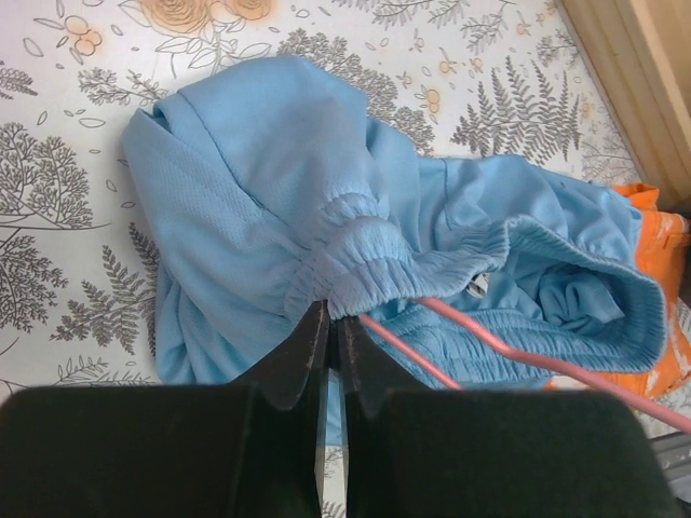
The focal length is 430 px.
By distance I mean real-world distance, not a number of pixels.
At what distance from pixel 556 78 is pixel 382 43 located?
181 mm

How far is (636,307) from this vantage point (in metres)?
0.27

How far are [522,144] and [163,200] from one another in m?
0.29

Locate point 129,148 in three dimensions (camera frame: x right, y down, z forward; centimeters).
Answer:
(-9.4, -5.2, 19.0)

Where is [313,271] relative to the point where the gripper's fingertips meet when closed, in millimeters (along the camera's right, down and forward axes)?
(-7, -15, 11)

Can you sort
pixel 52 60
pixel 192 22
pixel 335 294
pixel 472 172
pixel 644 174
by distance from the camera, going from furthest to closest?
1. pixel 644 174
2. pixel 472 172
3. pixel 192 22
4. pixel 52 60
5. pixel 335 294

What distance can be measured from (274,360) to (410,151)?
213mm

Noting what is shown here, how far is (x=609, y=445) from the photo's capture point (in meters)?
0.03

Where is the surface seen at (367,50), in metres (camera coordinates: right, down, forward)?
(0.020, -0.140, 0.277)

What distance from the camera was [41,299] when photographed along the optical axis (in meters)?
0.21

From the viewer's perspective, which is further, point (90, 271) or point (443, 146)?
point (443, 146)

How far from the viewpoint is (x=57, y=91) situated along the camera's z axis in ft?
0.66

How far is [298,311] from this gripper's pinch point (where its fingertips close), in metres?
0.02

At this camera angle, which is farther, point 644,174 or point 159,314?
point 644,174

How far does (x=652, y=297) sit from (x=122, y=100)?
12.84 inches

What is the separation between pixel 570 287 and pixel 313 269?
0.21 metres

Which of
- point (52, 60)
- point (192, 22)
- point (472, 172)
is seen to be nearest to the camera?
point (52, 60)

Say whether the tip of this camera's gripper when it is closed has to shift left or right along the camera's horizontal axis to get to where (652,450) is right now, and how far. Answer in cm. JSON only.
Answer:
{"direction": "right", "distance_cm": 2.5}

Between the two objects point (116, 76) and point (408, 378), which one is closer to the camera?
point (408, 378)

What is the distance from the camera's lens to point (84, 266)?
218 mm

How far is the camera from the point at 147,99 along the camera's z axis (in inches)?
8.70

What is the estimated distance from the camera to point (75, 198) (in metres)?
0.21

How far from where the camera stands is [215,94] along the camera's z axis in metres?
0.20

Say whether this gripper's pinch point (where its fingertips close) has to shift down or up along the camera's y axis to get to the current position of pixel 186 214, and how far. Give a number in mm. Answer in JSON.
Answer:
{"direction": "up", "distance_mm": 40}

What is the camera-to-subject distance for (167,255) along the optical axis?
194mm

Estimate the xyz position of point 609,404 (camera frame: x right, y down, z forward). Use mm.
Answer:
(22, 11, 33)
